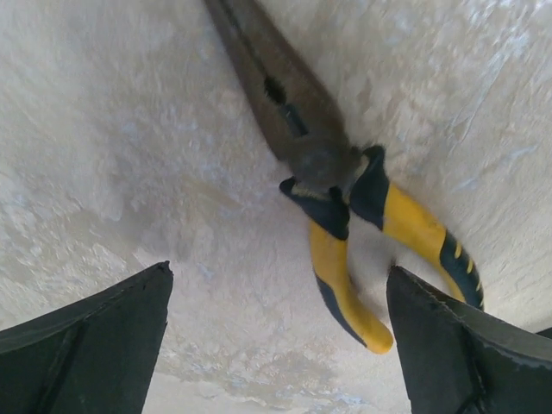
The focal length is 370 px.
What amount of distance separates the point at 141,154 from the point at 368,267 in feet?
0.311

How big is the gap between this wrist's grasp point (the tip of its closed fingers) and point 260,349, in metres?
0.075

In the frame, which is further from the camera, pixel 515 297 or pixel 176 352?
pixel 176 352

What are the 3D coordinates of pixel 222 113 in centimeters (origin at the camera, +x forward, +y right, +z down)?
(11.2, -1.6, -2.8)

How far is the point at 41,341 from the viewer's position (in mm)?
74

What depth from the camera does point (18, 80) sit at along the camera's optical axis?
11.3cm

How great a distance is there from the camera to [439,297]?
10.2 cm

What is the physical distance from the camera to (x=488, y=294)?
0.151 m

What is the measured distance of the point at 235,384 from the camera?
233mm

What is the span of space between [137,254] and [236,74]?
0.093m

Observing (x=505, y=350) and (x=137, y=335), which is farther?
(x=137, y=335)

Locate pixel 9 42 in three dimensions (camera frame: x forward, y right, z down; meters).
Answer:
(0.106, -0.073, -0.045)

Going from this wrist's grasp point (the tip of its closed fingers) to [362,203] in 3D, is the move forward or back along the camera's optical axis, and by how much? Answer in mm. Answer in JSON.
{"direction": "back", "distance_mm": 35}

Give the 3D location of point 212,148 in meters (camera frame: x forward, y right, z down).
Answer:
(0.121, -0.020, -0.019)

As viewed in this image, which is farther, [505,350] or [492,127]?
[492,127]

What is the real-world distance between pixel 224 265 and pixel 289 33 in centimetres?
9.7

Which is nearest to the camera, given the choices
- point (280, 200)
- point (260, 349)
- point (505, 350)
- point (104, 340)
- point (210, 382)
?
point (505, 350)

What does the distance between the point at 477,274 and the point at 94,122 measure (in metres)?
0.146

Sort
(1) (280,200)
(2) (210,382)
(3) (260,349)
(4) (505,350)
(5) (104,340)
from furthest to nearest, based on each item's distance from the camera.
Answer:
(2) (210,382)
(3) (260,349)
(1) (280,200)
(5) (104,340)
(4) (505,350)

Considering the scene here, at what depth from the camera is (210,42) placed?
0.099 m

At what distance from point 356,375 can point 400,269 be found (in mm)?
108

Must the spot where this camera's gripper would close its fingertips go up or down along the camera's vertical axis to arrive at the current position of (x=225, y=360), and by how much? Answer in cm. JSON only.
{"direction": "down", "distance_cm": 6.3}

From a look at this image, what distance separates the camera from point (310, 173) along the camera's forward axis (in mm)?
107

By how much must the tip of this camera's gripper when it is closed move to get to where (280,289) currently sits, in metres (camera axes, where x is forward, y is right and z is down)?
(0.016, 0.001, 0.011)

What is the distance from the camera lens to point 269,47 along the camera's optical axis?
91 millimetres

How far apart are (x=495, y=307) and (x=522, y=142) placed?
84 mm

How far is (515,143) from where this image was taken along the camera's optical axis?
105mm
